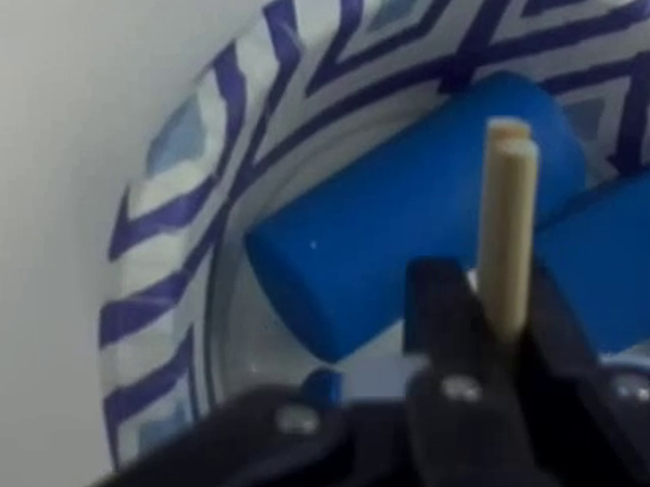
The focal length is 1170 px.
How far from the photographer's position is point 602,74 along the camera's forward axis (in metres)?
0.23

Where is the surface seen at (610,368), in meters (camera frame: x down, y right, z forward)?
(0.014, 0.032, 0.135)

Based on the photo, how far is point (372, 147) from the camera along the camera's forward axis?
0.773 ft

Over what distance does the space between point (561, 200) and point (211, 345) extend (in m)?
0.07

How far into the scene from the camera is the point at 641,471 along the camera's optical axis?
0.11 metres

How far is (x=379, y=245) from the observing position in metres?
0.21

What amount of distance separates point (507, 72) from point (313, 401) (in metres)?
0.12

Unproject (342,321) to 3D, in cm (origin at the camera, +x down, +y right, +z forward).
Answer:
(1.4, 0.3, 20.9)

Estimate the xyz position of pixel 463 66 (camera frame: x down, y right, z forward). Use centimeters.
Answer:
(-3.5, 2.7, 23.0)

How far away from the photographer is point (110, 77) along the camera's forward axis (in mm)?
225

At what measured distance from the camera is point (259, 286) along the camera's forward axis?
0.22 m

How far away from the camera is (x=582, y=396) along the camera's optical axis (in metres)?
0.13

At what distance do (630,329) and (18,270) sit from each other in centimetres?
11.4

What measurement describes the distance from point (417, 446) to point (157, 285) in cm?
8.5

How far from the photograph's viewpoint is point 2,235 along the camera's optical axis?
21.7 cm

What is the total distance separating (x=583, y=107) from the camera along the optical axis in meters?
0.23

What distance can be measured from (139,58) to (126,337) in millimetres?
63
